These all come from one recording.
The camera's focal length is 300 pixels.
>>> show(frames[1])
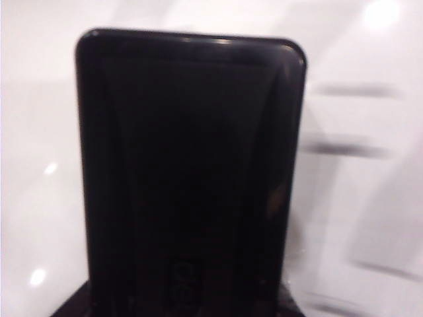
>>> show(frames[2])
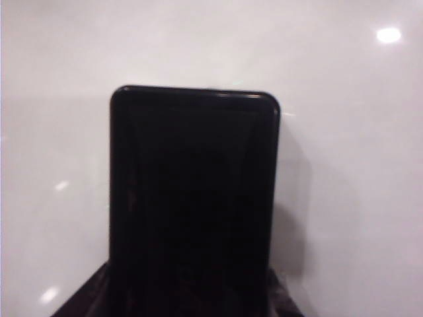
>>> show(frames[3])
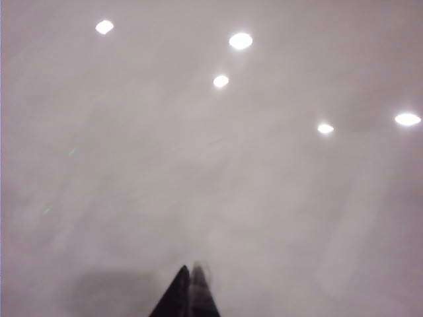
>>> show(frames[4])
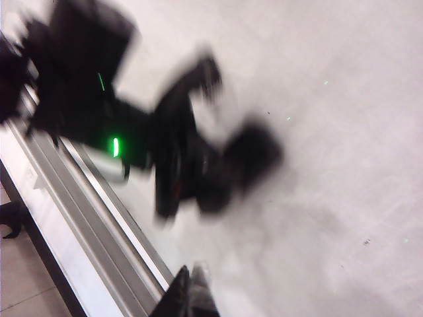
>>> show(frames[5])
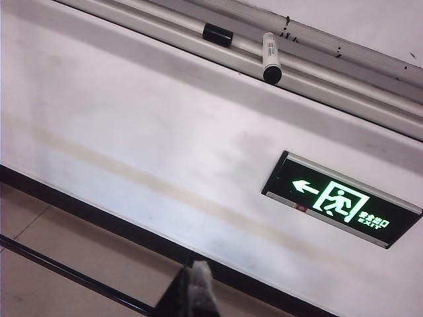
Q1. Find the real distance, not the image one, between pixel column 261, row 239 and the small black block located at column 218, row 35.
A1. 0.790 metres

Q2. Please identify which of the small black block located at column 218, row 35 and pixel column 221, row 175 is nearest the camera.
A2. the small black block located at column 218, row 35

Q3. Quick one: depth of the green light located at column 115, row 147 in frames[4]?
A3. 0.257 metres

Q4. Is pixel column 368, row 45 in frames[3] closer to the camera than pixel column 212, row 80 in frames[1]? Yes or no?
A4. no

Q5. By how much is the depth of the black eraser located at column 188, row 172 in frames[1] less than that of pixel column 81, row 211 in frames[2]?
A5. 0.080 metres

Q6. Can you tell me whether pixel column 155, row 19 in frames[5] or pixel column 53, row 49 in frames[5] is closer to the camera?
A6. pixel column 155, row 19 in frames[5]

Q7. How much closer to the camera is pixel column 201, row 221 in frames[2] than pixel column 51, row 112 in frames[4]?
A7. 0.137 metres

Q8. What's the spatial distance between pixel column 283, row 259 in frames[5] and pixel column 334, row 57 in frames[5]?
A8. 0.832 metres

